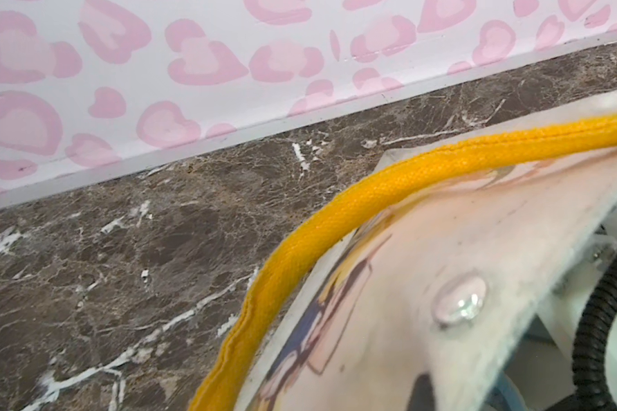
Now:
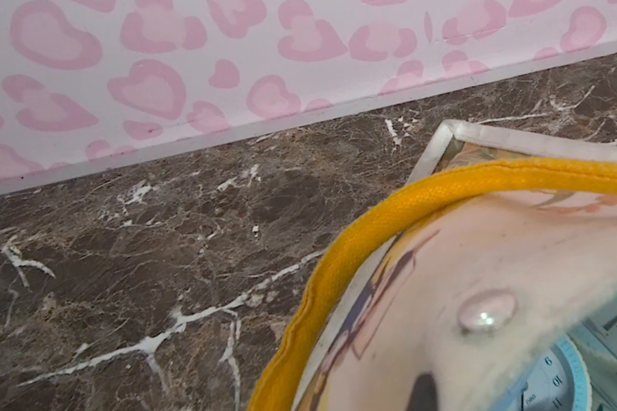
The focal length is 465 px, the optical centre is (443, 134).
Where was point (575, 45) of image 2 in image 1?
[487, 58]
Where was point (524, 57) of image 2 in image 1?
[438, 71]
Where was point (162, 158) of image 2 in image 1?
[35, 199]
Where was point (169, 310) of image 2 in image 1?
[39, 377]
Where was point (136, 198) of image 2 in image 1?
[2, 249]
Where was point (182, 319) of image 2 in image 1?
[54, 386]
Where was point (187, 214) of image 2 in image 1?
[64, 262]
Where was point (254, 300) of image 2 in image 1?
[142, 355]
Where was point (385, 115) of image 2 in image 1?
[292, 139]
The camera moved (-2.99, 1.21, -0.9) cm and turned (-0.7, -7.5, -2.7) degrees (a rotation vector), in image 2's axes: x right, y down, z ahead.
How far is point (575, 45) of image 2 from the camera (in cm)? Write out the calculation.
Same point in image 1: (487, 58)
Lens distortion: small
With the camera's turn undone = (487, 58) rotated by (0.7, 7.5, 2.7) degrees = (553, 54)
Shift in x = 553 - 575 = -22 px
Pixels from centre = 553 - 443 = 110 px
Depth = (focal length × move right - pixels from centre × move ahead) / shift = (465 × (-2.99) - 110 × (-0.9)) / (-22) = (-1390.35 - (-99)) / (-22) = -1291.35 / (-22) = 58.7 cm
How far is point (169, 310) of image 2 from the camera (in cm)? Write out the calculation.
Same point in image 1: (39, 377)
Lens distortion: small, but non-square pixels can throw off triangulation
Estimated depth ≈ 39.3 cm
